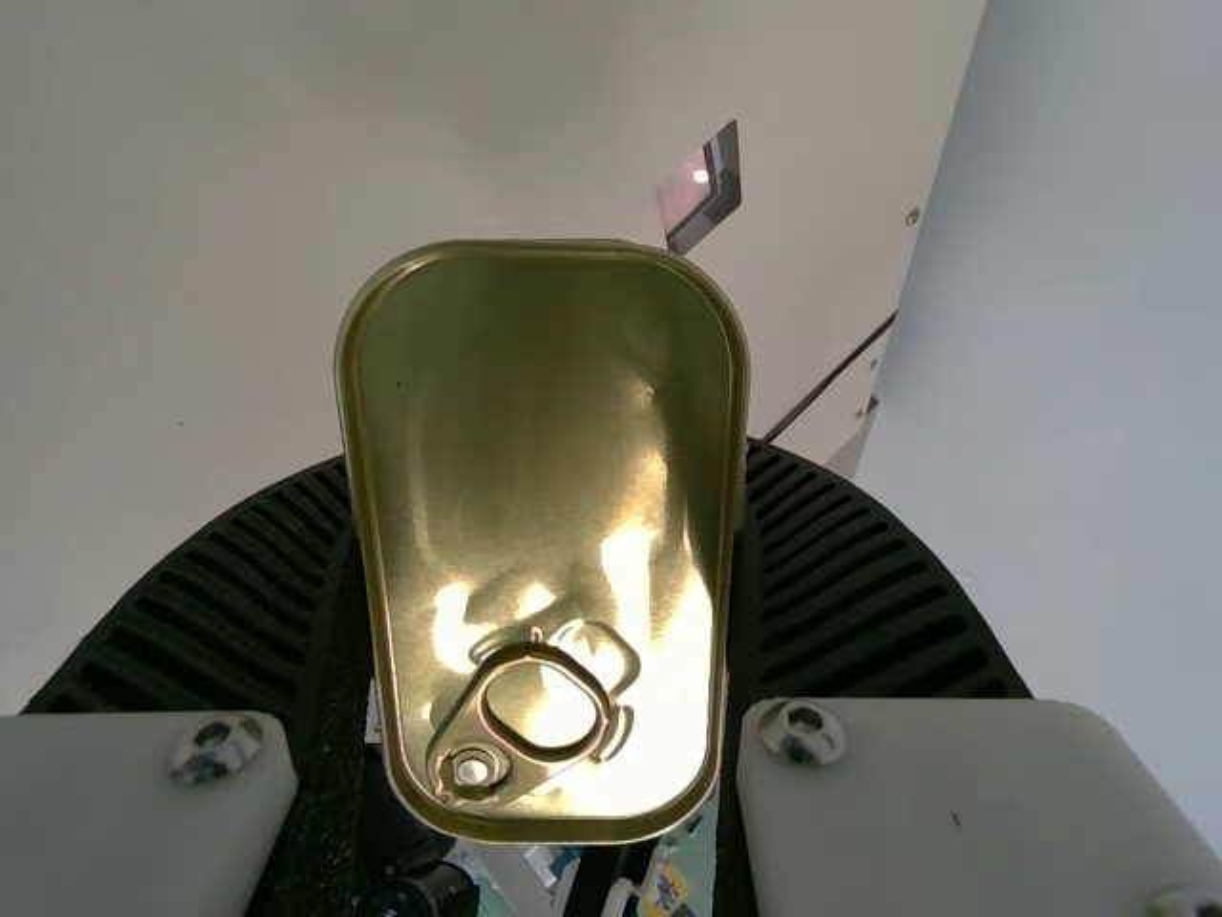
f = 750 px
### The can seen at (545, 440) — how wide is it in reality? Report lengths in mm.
52 millimeters

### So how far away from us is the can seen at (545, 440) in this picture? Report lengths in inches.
It's roughly 4 inches from the lens.

